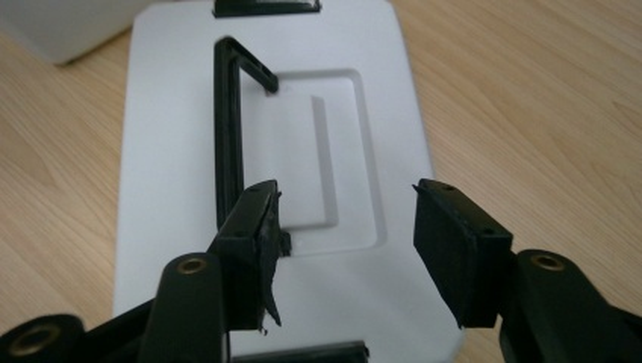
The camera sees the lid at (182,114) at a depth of 20 centimetres.
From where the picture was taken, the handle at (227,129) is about 15 centimetres away.
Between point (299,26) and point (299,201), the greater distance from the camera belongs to point (299,26).
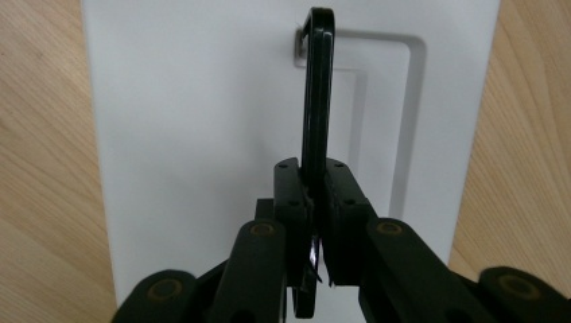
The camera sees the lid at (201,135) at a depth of 14 centimetres.
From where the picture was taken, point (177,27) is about 12 centimetres away.
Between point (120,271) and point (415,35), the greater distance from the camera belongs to point (120,271).
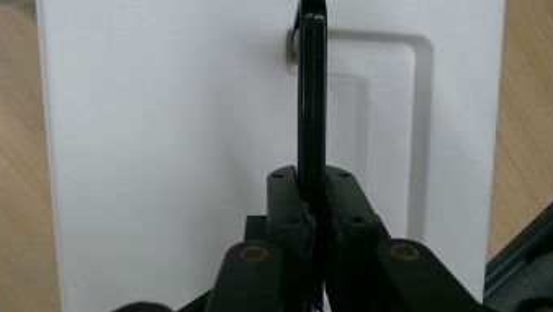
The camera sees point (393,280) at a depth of 6 centimetres.
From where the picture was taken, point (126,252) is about 15 centimetres away.
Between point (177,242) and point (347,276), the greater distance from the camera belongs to point (177,242).
